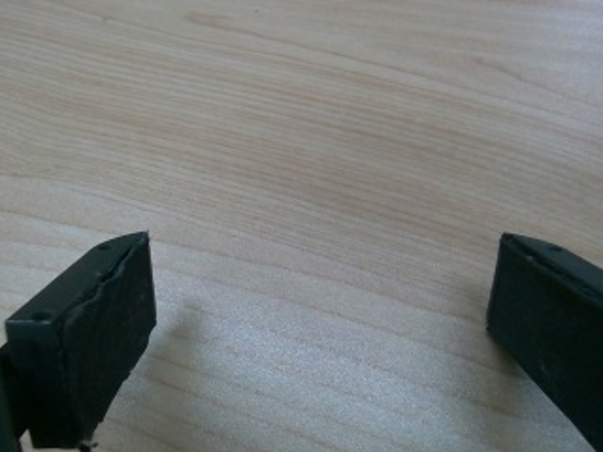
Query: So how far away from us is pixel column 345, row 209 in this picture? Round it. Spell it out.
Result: Twelve centimetres
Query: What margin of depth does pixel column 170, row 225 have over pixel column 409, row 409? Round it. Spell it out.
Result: Three centimetres
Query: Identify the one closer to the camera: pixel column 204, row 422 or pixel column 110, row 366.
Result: Pixel column 110, row 366
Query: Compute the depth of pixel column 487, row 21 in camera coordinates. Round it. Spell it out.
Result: Sixteen centimetres
